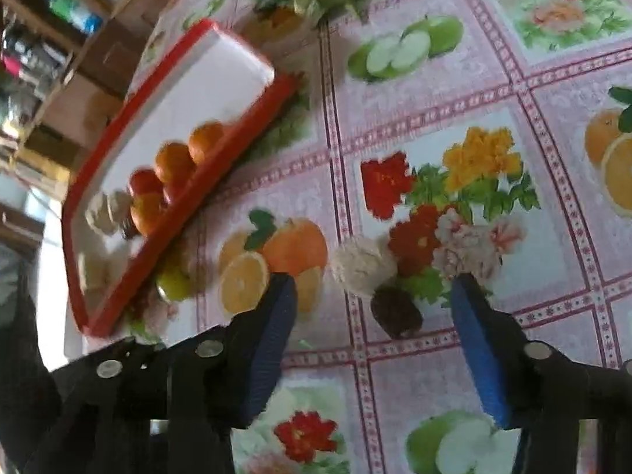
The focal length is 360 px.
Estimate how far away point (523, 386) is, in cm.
6.6
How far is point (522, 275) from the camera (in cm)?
15.3
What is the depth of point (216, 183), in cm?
26.2
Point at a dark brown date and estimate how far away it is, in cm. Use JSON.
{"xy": [397, 311], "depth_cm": 15.8}
